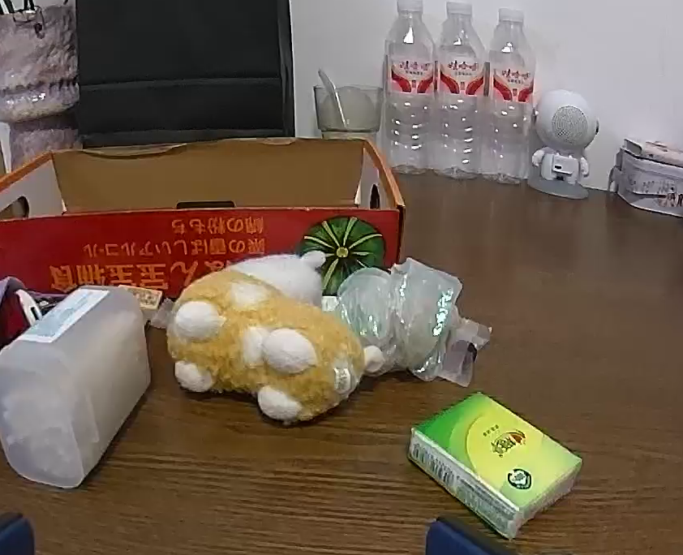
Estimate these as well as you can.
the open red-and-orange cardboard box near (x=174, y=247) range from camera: 385 mm
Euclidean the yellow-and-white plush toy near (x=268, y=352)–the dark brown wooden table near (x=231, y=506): 72 mm
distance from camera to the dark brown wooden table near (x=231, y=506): 240 mm
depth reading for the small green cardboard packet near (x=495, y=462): 248 mm
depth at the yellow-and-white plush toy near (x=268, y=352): 273 mm
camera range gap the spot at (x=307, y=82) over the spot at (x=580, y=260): 240 mm
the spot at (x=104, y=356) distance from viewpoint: 254 mm
